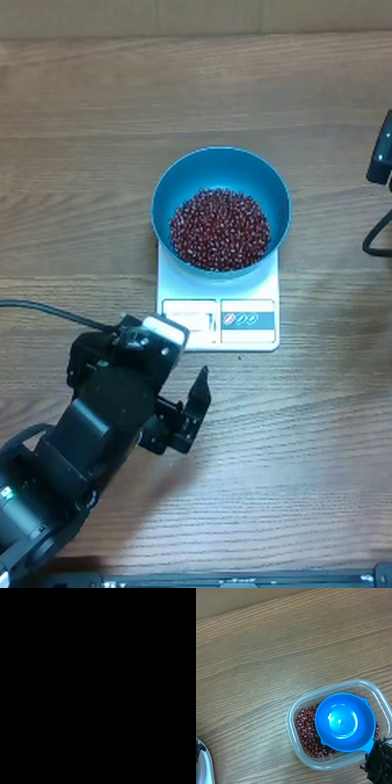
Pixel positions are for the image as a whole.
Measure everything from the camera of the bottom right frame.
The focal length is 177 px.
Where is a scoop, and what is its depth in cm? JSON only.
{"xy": [344, 721], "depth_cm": 29.0}
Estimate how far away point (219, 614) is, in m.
0.440
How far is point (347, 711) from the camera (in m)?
0.294
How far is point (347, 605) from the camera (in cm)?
43.2
